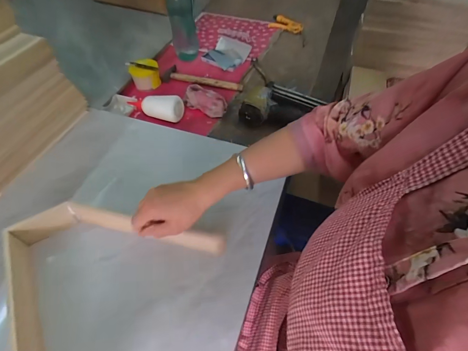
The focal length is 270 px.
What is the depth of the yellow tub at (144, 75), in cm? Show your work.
Edge pixels: (128, 71), (159, 72)
Actual span across the line of sight: about 8.9 cm
Span in the image = sqrt((159 - 128)^2 + (72 - 71)^2) = 31 px
Depth = focal length * actual span / span in the image = 270 * 8.9 / 31 = 77.5 cm
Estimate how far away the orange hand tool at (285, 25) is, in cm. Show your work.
Edge pixels: (269, 22), (302, 31)
Actual span across the line of sight: about 12.8 cm
Span in the image = sqrt((302 - 269)^2 + (31 - 22)^2) = 34 px
Depth = focal length * actual span / span in the image = 270 * 12.8 / 34 = 101.6 cm
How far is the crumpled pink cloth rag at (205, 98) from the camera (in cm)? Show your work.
Edge pixels: (185, 91), (226, 110)
Actual span across the line of sight: about 11.9 cm
Span in the image = sqrt((226 - 185)^2 + (110 - 91)^2) = 45 px
Depth = focal length * actual span / span in the image = 270 * 11.9 / 45 = 71.4 cm
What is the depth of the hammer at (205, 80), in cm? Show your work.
Edge pixels: (162, 75), (242, 85)
Actual span across the line of sight: about 24.1 cm
Span in the image = sqrt((242 - 162)^2 + (85 - 75)^2) = 81 px
Depth = focal length * actual span / span in the image = 270 * 24.1 / 81 = 80.3 cm
